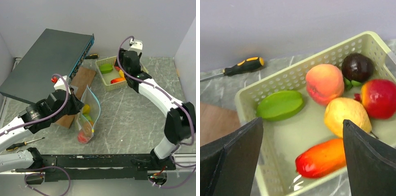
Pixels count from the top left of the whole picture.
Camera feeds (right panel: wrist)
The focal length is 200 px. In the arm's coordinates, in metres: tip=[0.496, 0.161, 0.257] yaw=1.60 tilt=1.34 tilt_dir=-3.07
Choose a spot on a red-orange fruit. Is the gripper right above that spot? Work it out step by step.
Red-orange fruit: pixel (322, 158)
Where the gripper would land: (328, 161)
Error right in the picture ≈ -0.010 m
Error up in the picture ≈ 0.005 m
Picture right, in the arm's axes = (cos(yaw), sin(yaw)) = (cos(1.60), sin(1.60)) = (-0.029, 1.000)
Picture up, in the arm's axes = (-sin(yaw), cos(yaw)) = (-1.000, -0.029)
Move = error right * picture right + error up * picture up = -0.010 * (-0.029, 1.000) + 0.005 * (-1.000, -0.029) = (-0.005, -0.010) m
Target = tip + move = (0.496, 0.161) + (-0.005, -0.010) = (0.491, 0.151) m
Distance to move = sqrt((-0.005)^2 + (-0.010)^2) = 0.011 m
Lined up (within 0.02 m)? 0.011 < 0.02, so yes
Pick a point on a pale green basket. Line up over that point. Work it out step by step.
Pale green basket: pixel (332, 49)
Where the gripper would land: (328, 161)
Error right in the picture ≈ 0.019 m
Error up in the picture ≈ 0.205 m
Picture right, in the arm's axes = (cos(yaw), sin(yaw)) = (cos(1.60), sin(1.60)) = (-0.029, 1.000)
Picture up, in the arm's axes = (-sin(yaw), cos(yaw)) = (-1.000, -0.029)
Move = error right * picture right + error up * picture up = 0.019 * (-0.029, 1.000) + 0.205 * (-1.000, -0.029) = (-0.206, 0.013) m
Target = tip + move = (0.496, 0.161) + (-0.206, 0.013) = (0.290, 0.174) m
Distance to move = sqrt((-0.206)^2 + 0.013^2) = 0.206 m
Lined up before the move (within 0.02 m)? 0.206 >= 0.02, so no
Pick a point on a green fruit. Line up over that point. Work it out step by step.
Green fruit: pixel (280, 105)
Where the gripper would land: (328, 161)
Error right in the picture ≈ -0.092 m
Error up in the picture ≈ 0.111 m
Picture right, in the arm's axes = (cos(yaw), sin(yaw)) = (cos(1.60), sin(1.60)) = (-0.029, 1.000)
Picture up, in the arm's axes = (-sin(yaw), cos(yaw)) = (-1.000, -0.029)
Move = error right * picture right + error up * picture up = -0.092 * (-0.029, 1.000) + 0.111 * (-1.000, -0.029) = (-0.108, -0.095) m
Target = tip + move = (0.496, 0.161) + (-0.108, -0.095) = (0.388, 0.066) m
Distance to move = sqrt((-0.108)^2 + (-0.095)^2) = 0.144 m
Lined up before the move (within 0.02 m)? 0.144 >= 0.02, so no
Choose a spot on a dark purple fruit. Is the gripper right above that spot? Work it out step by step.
Dark purple fruit: pixel (357, 66)
Where the gripper would land: (328, 161)
Error right in the picture ≈ 0.062 m
Error up in the picture ≈ 0.174 m
Picture right, in the arm's axes = (cos(yaw), sin(yaw)) = (cos(1.60), sin(1.60)) = (-0.029, 1.000)
Picture up, in the arm's axes = (-sin(yaw), cos(yaw)) = (-1.000, -0.029)
Move = error right * picture right + error up * picture up = 0.062 * (-0.029, 1.000) + 0.174 * (-1.000, -0.029) = (-0.176, 0.057) m
Target = tip + move = (0.496, 0.161) + (-0.176, 0.057) = (0.320, 0.218) m
Distance to move = sqrt((-0.176)^2 + 0.057^2) = 0.185 m
Lined up (within 0.02 m)? 0.185 >= 0.02, so no
